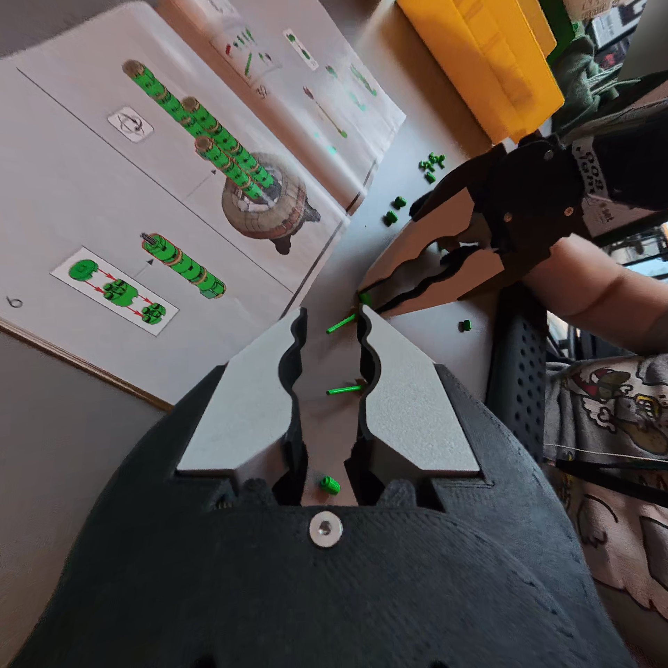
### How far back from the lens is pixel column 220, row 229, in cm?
17.0 centimetres

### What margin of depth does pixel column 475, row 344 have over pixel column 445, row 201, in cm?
12.4 centimetres

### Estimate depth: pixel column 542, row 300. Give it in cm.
40.5 centimetres

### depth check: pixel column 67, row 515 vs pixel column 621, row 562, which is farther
Pixel column 621, row 562

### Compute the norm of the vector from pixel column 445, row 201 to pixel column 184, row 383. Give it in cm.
20.1 centimetres

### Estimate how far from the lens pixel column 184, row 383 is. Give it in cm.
14.3 centimetres

